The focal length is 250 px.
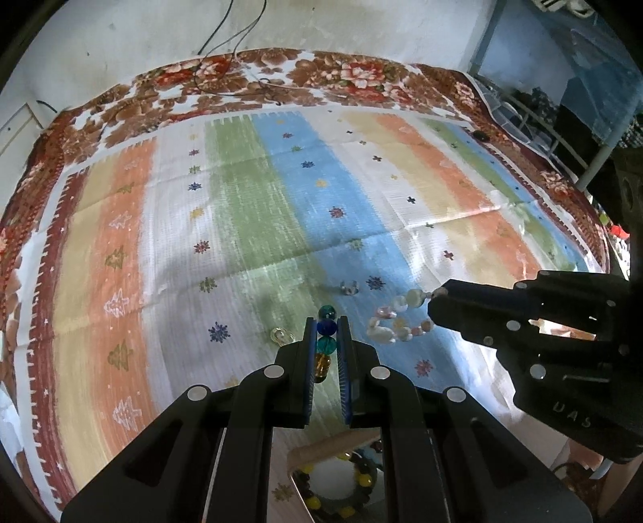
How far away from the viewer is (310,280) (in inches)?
11.18

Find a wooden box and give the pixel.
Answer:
(321, 448)

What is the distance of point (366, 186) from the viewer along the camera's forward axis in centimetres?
38.7

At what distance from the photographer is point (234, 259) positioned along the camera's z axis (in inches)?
11.05

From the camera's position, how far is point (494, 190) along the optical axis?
1.604ft

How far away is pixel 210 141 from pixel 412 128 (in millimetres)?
519

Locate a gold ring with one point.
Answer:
(281, 335)

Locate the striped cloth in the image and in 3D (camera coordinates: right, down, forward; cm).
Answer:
(241, 225), at (-11.1, -5.2, 30.8)

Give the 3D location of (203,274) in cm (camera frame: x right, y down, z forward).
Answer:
(-14.2, 1.0, 26.2)

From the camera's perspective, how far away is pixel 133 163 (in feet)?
1.131

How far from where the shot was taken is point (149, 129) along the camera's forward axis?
1.344 ft

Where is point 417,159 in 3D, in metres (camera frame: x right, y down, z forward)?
(0.199, -0.231, 0.477)

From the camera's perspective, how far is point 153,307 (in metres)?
0.228

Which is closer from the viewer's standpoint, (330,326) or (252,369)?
(330,326)

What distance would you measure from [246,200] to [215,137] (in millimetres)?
210

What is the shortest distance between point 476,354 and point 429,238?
18.4 centimetres

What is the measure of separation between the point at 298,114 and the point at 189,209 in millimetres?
365

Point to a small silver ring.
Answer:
(349, 288)

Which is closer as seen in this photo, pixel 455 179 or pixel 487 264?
pixel 487 264

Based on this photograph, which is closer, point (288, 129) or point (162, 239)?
point (162, 239)

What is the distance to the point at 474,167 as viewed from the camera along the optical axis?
53.3 centimetres
